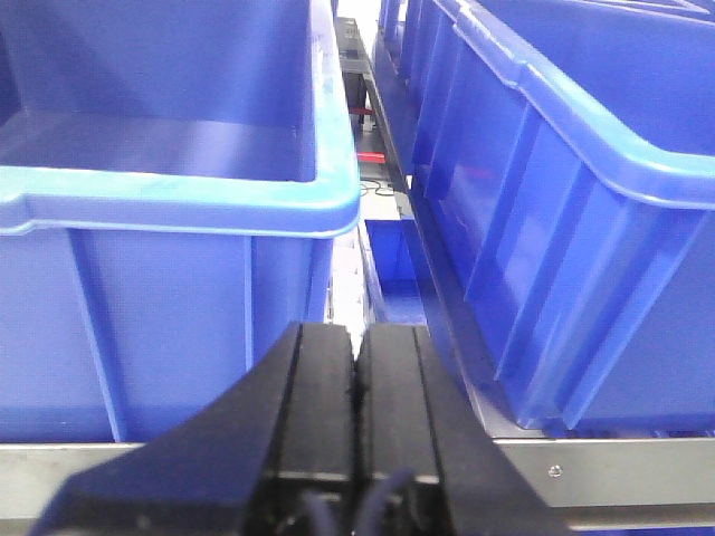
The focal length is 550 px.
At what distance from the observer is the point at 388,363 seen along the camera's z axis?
9.9cm

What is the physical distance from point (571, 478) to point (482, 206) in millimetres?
176

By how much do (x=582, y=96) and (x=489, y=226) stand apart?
4.27 inches

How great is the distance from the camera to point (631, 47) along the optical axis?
0.530 meters

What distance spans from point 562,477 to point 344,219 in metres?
0.229

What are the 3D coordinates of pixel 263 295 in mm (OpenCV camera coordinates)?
(-36, 23, 241)

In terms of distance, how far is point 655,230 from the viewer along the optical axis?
227 millimetres

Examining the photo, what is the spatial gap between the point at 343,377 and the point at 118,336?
186 millimetres

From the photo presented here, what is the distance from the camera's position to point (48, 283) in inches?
8.88

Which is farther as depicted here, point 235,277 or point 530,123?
point 530,123

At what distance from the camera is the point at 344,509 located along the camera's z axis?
0.239ft

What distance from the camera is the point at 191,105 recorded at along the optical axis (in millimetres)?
625

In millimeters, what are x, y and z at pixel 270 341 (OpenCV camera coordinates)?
(-35, 46, 261)

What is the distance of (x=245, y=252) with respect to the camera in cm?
22.2

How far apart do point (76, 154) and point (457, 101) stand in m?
0.372

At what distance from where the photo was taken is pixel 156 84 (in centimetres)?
60.5

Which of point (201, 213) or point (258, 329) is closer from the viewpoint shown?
point (201, 213)

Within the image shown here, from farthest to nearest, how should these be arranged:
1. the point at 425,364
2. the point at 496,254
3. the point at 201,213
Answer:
1. the point at 496,254
2. the point at 201,213
3. the point at 425,364

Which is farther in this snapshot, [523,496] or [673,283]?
[673,283]

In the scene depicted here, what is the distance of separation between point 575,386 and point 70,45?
55.6 cm

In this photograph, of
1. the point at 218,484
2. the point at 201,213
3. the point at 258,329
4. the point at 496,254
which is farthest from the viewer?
the point at 496,254

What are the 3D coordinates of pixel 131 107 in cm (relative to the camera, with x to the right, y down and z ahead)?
(-23.4, -14.8, 60.7)

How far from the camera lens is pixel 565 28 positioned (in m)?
0.517
